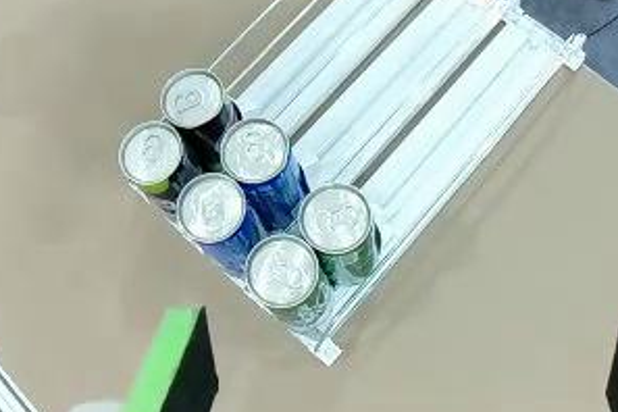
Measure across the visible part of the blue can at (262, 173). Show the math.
True span ~ 4.2 cm
Edges: (244, 186), (292, 154)
Span in pixels = sqrt((292 - 244)**2 + (186 - 154)**2) = 58 px
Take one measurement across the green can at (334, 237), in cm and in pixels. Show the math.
True span ~ 4.7 cm
Edges: (314, 250), (371, 216)
Span in pixels = sqrt((371 - 314)**2 + (250 - 216)**2) = 66 px
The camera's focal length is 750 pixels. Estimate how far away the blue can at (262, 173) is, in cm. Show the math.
Distance from the camera = focal length * true span / span in pixels = 750 * 4.2 / 58 = 54.3 cm
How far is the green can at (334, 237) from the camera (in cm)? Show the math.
Distance from the camera = focal length * true span / span in pixels = 750 * 4.7 / 66 = 53.4 cm
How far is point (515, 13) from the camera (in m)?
0.736
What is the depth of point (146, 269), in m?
0.650
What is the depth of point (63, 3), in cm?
75.9
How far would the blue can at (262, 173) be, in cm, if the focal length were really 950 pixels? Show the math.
Distance from the camera = focal length * true span / span in pixels = 950 * 4.2 / 58 = 68.8 cm
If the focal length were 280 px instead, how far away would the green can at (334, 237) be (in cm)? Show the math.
Distance from the camera = focal length * true span / span in pixels = 280 * 4.7 / 66 = 19.9 cm
